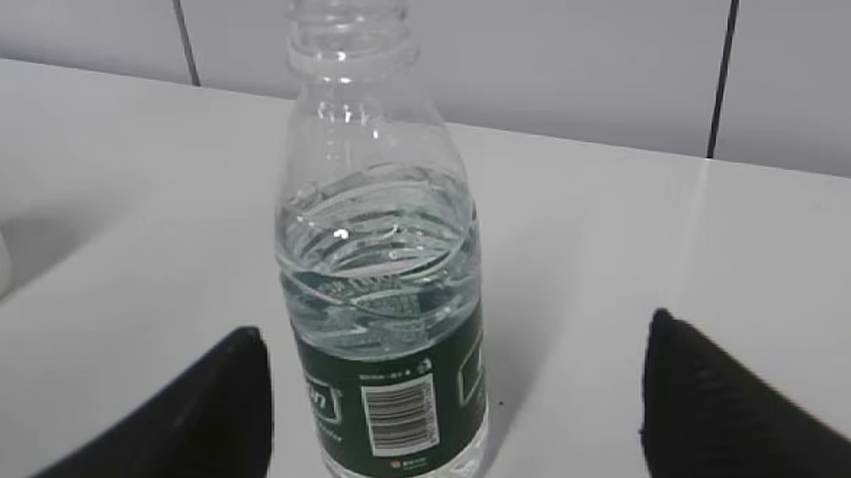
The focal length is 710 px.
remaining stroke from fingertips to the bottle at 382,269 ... 7.3 centimetres
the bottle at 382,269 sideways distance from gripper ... 1.9 centimetres left
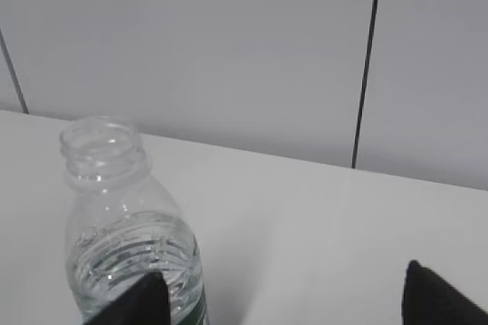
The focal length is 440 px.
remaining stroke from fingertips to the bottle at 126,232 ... 7.9 centimetres
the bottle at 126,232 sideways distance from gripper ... 7.1 centimetres left
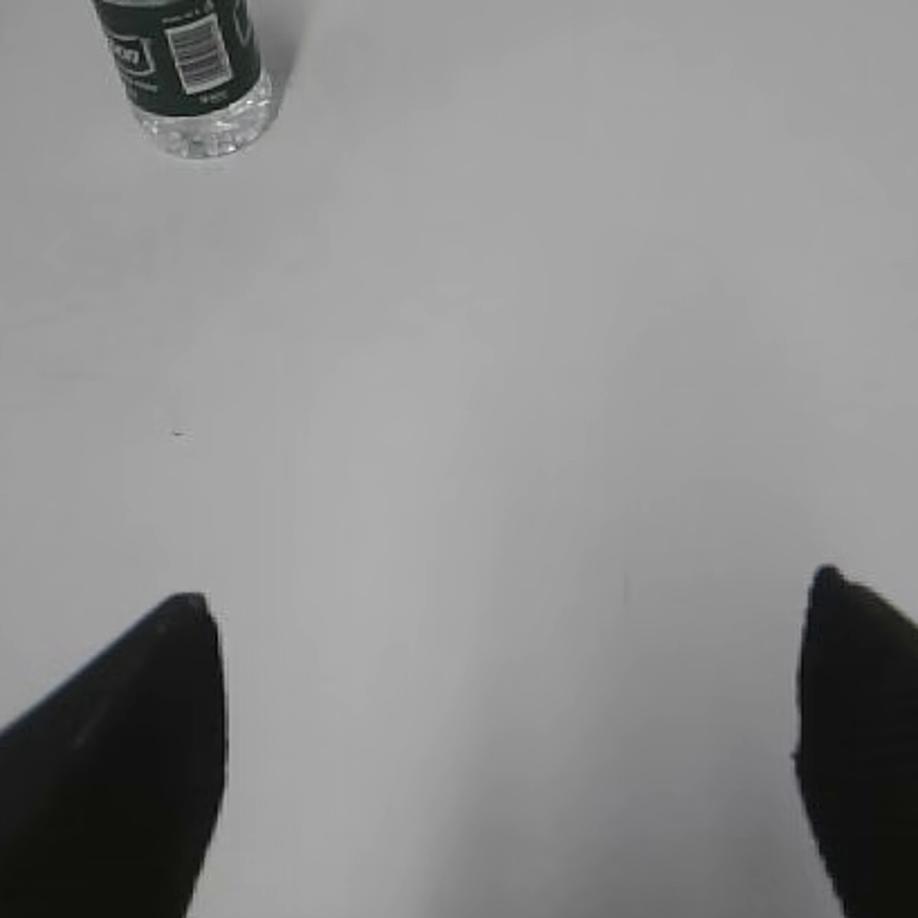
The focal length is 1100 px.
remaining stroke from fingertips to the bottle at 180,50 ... 35.8 centimetres
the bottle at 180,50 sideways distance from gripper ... 12.2 centimetres left
